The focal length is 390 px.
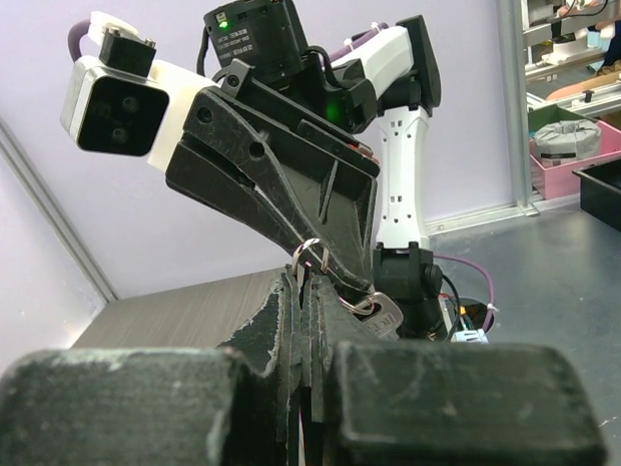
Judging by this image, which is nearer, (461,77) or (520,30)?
(520,30)

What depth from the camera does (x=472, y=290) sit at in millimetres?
638

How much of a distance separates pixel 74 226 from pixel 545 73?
5.961ft

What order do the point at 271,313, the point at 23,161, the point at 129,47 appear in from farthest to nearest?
the point at 23,161, the point at 129,47, the point at 271,313

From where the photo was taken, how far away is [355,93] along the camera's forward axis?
12.25 inches

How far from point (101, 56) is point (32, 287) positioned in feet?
2.796

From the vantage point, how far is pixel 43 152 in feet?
2.797

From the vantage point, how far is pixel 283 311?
10.3 cm

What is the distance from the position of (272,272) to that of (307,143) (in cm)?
72.0

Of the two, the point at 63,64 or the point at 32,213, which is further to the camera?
the point at 32,213

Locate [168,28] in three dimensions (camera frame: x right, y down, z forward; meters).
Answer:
(-0.255, -0.368, 0.705)

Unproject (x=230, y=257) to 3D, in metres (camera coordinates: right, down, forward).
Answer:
(-0.189, 0.057, 0.934)

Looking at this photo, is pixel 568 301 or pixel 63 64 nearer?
pixel 568 301

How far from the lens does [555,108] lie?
1002 mm

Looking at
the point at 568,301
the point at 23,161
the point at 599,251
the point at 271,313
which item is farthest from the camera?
the point at 23,161

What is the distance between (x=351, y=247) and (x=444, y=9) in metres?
0.654

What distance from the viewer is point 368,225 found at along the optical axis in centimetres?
18.2

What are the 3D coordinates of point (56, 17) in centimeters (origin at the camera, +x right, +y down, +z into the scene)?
(-46.4, -39.4, 71.6)

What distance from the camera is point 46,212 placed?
90.5 cm

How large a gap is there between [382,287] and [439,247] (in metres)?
0.302

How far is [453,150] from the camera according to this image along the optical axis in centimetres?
77.1

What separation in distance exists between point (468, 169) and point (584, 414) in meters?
0.822

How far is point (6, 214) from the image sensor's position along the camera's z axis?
823 millimetres
